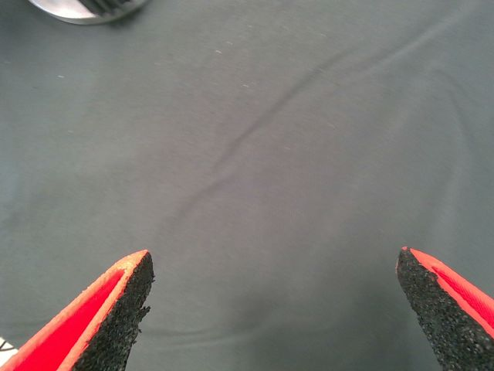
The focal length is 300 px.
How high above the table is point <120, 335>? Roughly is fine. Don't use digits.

Five inches.

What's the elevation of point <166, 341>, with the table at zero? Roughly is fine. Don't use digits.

Zero inches.

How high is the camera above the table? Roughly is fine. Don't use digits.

Eight inches.

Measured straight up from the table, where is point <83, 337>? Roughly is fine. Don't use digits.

Five inches.

